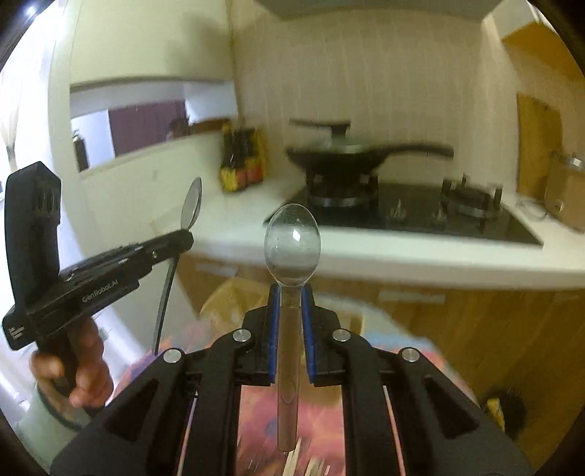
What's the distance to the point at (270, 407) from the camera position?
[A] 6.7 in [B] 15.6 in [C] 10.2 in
C

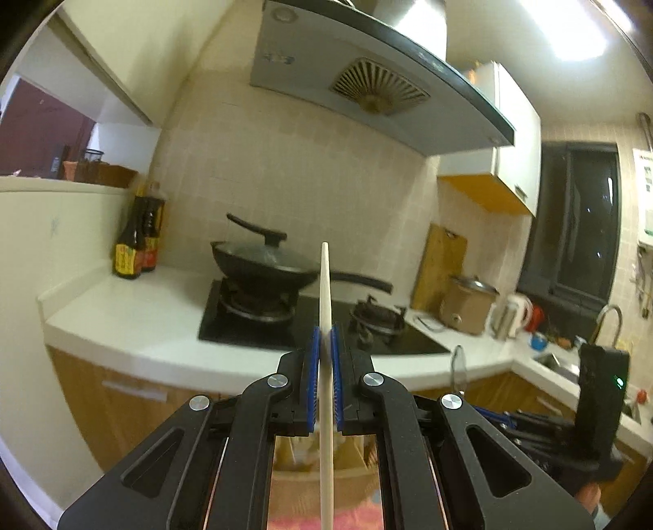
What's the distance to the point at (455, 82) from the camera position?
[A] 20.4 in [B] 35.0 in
A

